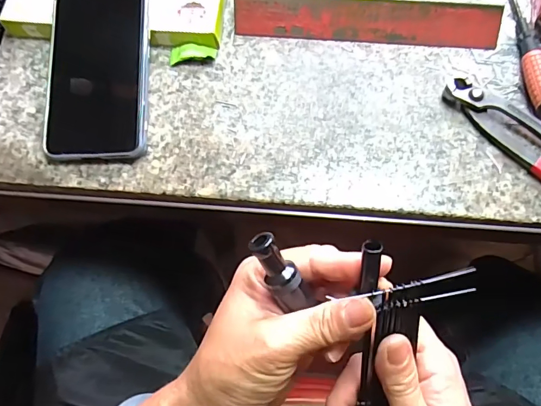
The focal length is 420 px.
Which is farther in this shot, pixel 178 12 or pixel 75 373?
pixel 75 373

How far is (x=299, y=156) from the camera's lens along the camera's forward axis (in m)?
0.331

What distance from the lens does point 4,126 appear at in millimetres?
362

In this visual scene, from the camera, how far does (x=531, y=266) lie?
975 millimetres

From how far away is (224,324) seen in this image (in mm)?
224

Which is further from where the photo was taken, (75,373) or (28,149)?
(75,373)

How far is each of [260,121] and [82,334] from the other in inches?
10.26

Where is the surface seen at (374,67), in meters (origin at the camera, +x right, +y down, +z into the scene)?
(0.091, -0.118, 0.354)

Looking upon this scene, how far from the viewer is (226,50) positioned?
0.372 meters

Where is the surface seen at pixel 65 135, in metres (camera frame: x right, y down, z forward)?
(-0.153, -0.051, 0.338)

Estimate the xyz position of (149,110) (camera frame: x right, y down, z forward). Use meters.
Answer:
(-0.096, -0.075, 0.352)

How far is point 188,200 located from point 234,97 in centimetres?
9.5

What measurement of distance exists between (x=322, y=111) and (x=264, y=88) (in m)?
0.053

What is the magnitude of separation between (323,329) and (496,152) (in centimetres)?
21.8

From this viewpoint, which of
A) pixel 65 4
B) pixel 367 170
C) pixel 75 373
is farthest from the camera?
pixel 75 373

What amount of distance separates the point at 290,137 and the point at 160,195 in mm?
110

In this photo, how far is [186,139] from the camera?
0.344m

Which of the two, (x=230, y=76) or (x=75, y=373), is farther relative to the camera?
(x=75, y=373)

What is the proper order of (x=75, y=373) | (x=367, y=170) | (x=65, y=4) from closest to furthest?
(x=367, y=170) → (x=65, y=4) → (x=75, y=373)

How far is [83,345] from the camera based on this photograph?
16.31 inches

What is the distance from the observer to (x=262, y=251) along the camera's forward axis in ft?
0.670

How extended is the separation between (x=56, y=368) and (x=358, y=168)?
0.329 m

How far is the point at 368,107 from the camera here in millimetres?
342
